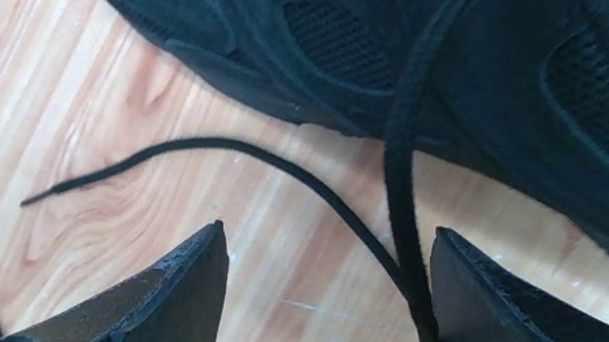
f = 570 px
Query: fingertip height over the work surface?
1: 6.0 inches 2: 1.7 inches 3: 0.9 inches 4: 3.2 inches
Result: 2
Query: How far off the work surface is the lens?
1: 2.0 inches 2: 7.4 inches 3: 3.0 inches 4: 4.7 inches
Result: 2
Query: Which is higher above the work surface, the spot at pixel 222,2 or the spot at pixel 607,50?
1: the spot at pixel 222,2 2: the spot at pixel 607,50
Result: 2
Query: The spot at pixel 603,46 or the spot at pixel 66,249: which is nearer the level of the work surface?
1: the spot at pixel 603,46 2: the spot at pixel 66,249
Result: 2
